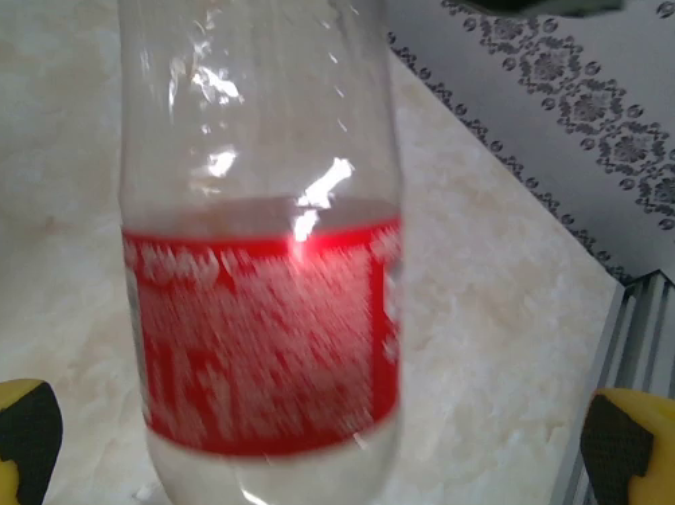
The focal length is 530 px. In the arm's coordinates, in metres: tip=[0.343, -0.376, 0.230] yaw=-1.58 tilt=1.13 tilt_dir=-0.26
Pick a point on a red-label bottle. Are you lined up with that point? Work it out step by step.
Red-label bottle: pixel (260, 349)
Spot straight below the gripper: (304, 418)
Offset right in the image ≈ -0.011 m
Offset up in the image ≈ 0.010 m
Image right, in the arm's axes = (cos(yaw), sin(yaw)) = (cos(-1.58), sin(-1.58)) = (-0.009, -1.000)
Image up, in the arm's axes = (-sin(yaw), cos(yaw)) = (1.000, -0.009)
Move = offset right × image right + offset up × image up = -0.011 × (-0.009, -1.000) + 0.010 × (1.000, -0.009) = (0.010, 0.011) m
Target = tip + move = (0.343, -0.376) + (0.010, 0.011) = (0.353, -0.365) m
Distance to move = √(0.010² + 0.011²) = 0.015 m
Lined up (within 0.02 m)? 0.015 < 0.02, so yes
